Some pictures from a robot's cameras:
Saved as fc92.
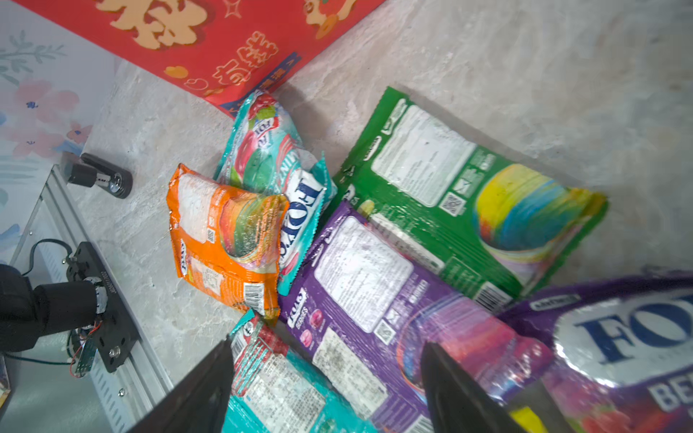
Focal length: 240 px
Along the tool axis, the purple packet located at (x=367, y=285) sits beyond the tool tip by 2.9in.
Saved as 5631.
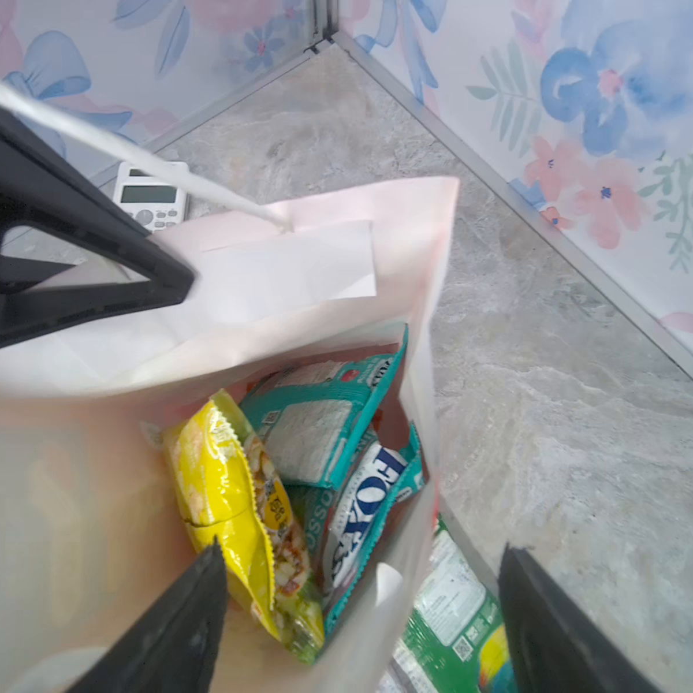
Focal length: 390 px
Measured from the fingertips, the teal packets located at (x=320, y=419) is 6.5in away.
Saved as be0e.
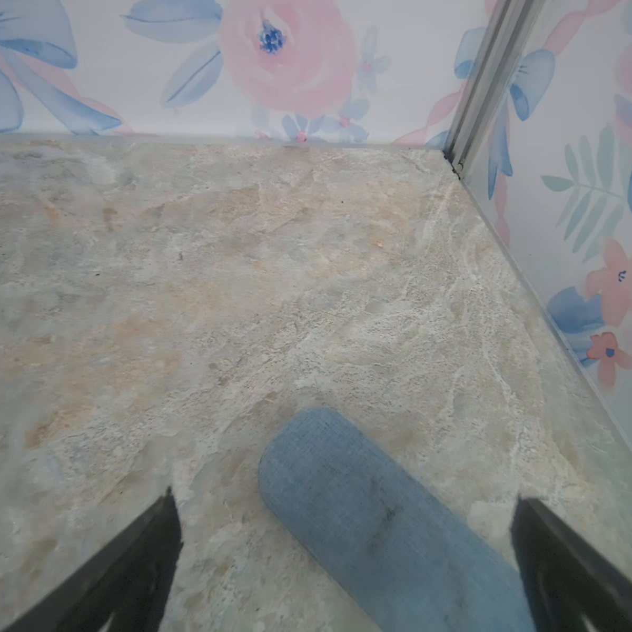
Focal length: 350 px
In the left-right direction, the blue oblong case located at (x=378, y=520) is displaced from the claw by 0.7in right.
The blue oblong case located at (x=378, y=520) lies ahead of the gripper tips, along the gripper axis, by 2.1in.
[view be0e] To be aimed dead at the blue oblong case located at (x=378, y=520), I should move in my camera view down.
